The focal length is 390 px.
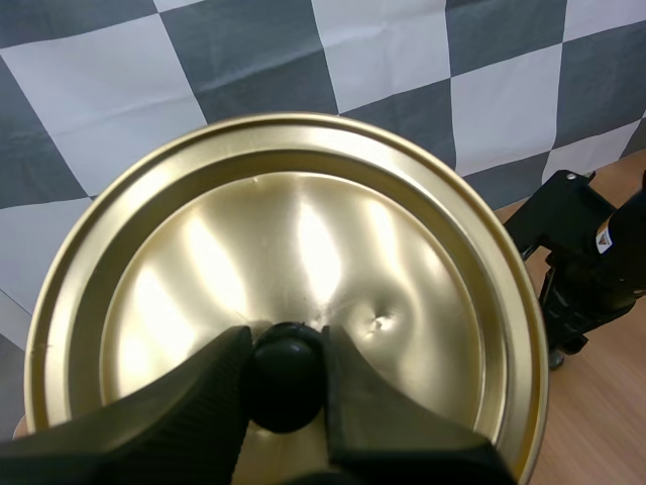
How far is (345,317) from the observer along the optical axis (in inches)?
5.76

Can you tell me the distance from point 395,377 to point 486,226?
0.211ft

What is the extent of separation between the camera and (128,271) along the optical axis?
0.149m

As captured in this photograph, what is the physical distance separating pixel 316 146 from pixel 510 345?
0.100 m

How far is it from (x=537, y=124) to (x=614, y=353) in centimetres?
32.6

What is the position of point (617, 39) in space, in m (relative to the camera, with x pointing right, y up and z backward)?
(0.384, 0.270, -0.521)

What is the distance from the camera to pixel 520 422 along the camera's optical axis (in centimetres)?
13.4

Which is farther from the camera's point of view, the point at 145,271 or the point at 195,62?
the point at 195,62

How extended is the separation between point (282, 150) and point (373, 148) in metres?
0.035

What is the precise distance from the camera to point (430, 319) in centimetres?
14.7

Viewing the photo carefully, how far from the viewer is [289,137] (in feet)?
0.487

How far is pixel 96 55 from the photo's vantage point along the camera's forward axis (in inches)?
15.30

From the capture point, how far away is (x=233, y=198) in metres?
0.152

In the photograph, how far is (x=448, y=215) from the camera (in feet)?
0.475

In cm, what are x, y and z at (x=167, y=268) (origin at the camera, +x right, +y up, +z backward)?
(-6.2, -1.0, -14.8)

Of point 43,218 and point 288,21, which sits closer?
point 288,21

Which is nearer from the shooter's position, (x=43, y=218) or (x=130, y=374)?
(x=130, y=374)

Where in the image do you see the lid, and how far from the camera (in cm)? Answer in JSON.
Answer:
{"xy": [303, 253], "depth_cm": 14.9}
